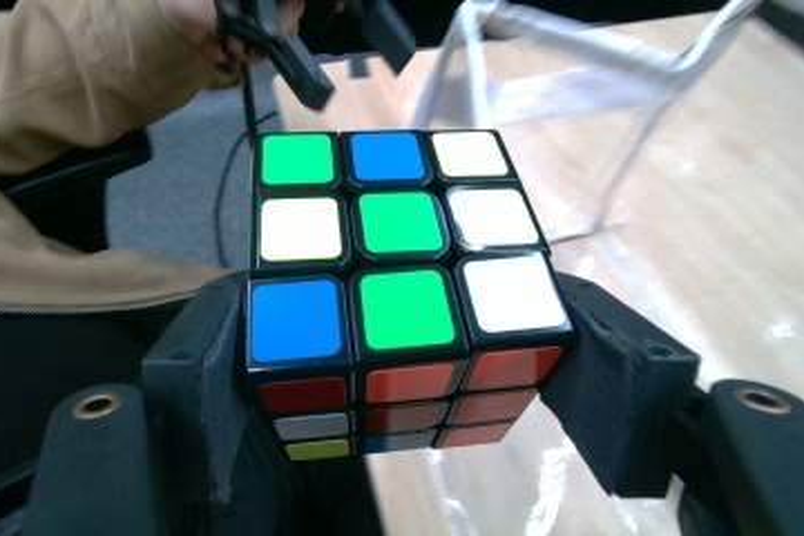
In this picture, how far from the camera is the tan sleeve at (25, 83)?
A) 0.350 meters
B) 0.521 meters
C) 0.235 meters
A)
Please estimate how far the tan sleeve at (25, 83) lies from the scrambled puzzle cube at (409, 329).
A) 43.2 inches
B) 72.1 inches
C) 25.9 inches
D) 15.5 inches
D)
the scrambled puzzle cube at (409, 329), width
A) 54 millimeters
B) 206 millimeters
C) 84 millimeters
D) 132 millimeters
A)
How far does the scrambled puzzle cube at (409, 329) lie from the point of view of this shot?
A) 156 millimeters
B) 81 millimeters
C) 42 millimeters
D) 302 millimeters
B)
